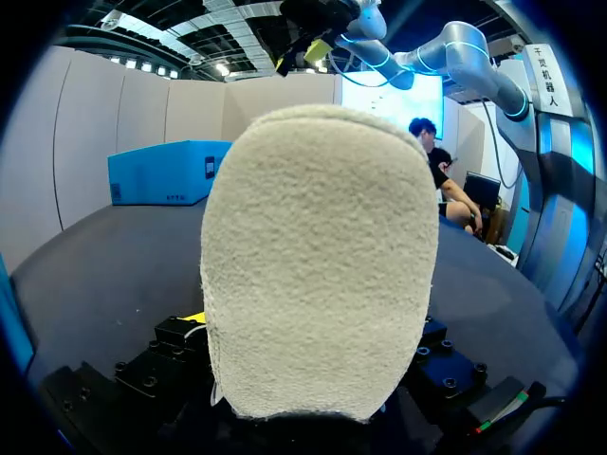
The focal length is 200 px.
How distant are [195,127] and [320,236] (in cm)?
279.3

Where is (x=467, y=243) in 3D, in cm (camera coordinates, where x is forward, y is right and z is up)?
(30.0, 33.1, -2.2)

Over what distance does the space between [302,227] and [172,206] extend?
0.450m

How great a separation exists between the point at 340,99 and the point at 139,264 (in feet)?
7.793

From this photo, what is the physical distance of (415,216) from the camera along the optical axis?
0.130 ft

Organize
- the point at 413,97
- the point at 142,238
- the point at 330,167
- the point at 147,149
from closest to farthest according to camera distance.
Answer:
1. the point at 330,167
2. the point at 142,238
3. the point at 147,149
4. the point at 413,97

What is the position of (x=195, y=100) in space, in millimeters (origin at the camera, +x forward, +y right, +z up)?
(1907, -1360, 1689)

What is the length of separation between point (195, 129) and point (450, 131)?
318.1 centimetres

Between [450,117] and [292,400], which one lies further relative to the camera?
[450,117]

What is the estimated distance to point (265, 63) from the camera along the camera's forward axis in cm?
367.1

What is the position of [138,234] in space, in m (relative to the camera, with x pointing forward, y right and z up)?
(0.241, -0.257, -0.004)

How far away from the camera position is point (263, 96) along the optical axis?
205.0 centimetres

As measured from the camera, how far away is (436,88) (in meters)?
1.102

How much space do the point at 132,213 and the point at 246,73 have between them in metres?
5.578

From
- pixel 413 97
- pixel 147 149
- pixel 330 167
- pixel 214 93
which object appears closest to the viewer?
pixel 330 167

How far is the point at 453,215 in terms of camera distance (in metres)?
0.902

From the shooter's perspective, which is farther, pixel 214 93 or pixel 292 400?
pixel 214 93

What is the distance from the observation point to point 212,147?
0.447 metres

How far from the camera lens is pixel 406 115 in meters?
1.398

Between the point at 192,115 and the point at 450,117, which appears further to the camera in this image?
the point at 192,115

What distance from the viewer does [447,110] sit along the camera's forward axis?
157.3 cm

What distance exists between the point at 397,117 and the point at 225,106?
2.162 m

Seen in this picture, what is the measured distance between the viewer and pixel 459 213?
0.877 metres
